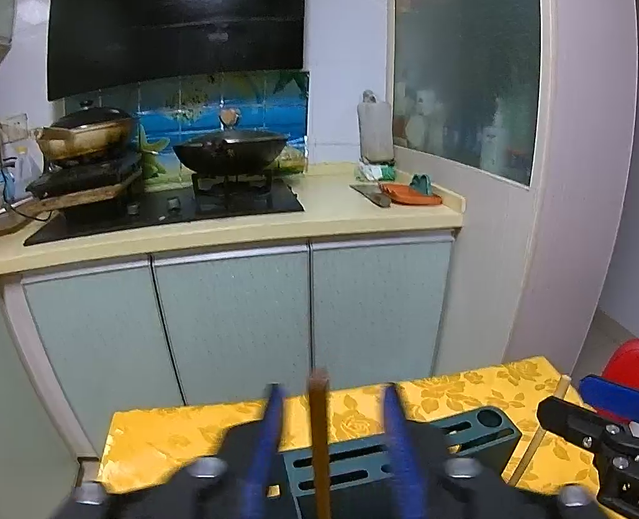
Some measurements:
Camera-to-dark green plastic utensil holder at (362, 512) range? A rough figure will do.
8 inches
Depth reading at the spot at (435, 292)? A rough figure will do.
40 inches
Depth order question: does the spot at (445, 311) come after the spot at (340, 467) going away from the camera? True or false?
true
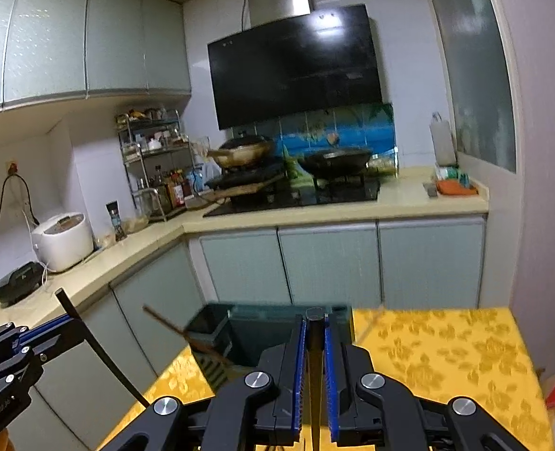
Camera-to-spot at (367, 5) range? A rough figure will do.
45 inches
Depth reading at the green utensil holder at (242, 336)? A rough figure will do.
14 inches
Depth order question: does the spot at (284, 114) come after the spot at (381, 398) going away from the camera? True or false?
true
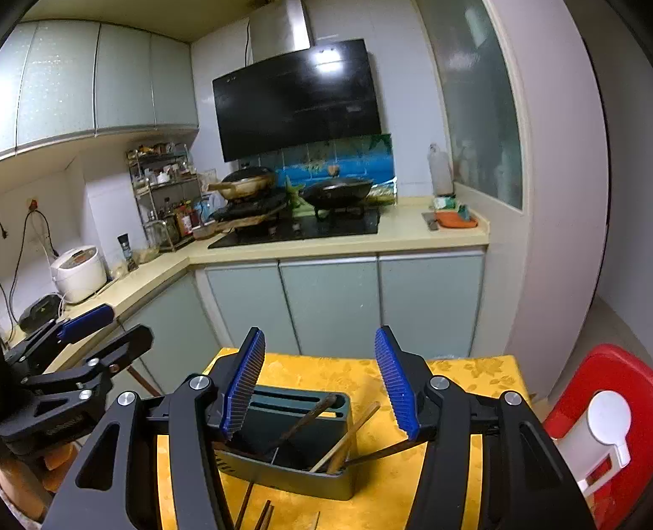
Camera-to-spot at (216, 301) range? A rough figure will do.
44 inches
Depth reading at the spot at (394, 437)? A rough figure will do.
13 inches
Depth order question: does the spot at (123, 357) come after the spot at (117, 258) going away from the camera? True or false?
false
